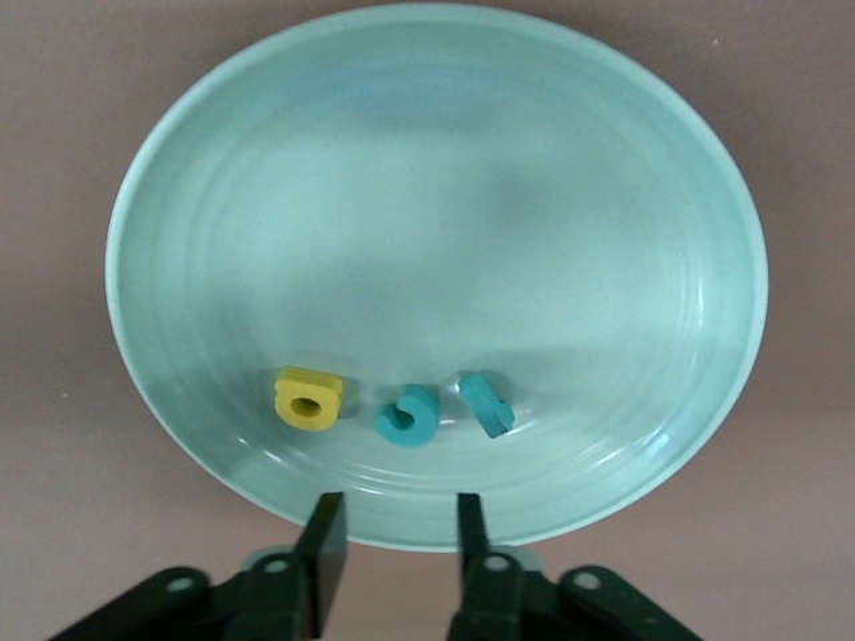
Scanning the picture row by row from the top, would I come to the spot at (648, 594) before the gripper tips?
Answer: no
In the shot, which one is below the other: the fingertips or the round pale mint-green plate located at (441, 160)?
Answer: the fingertips
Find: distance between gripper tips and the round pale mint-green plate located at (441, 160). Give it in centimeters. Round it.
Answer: 11 cm
